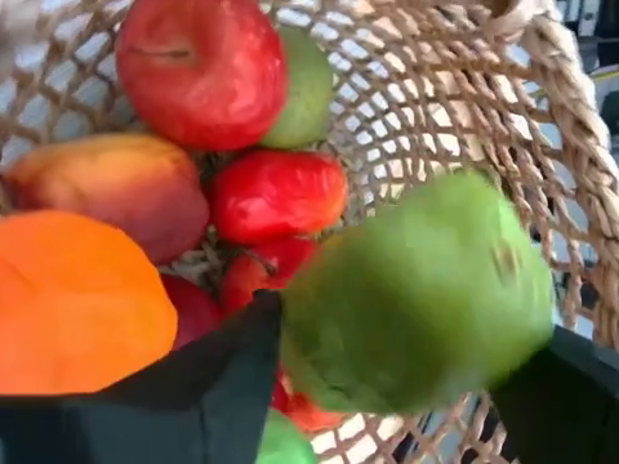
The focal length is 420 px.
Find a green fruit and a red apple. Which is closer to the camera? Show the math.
Green fruit: at (418, 299), depth ≈ 7.4 cm
Red apple: at (201, 67), depth ≈ 16.7 cm
Compare the depths: 7.4 < 16.7
Answer: green fruit
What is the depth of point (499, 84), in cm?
20.4
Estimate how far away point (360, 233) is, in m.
0.081
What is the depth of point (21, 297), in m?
0.117
